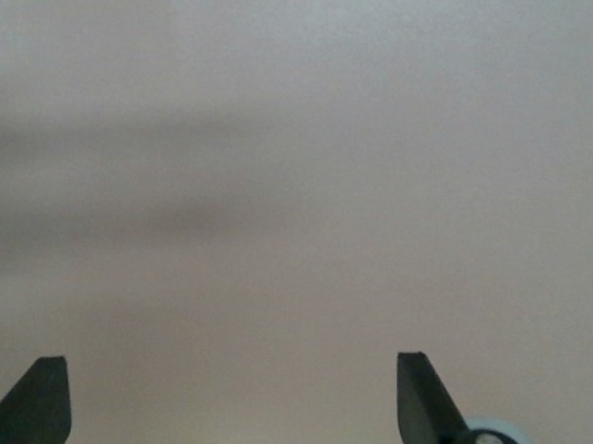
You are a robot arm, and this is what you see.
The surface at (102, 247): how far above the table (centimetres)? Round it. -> Its height is 0 centimetres.
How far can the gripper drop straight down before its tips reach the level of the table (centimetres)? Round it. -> The drop is 45 centimetres.
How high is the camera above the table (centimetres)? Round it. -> It's 60 centimetres up.
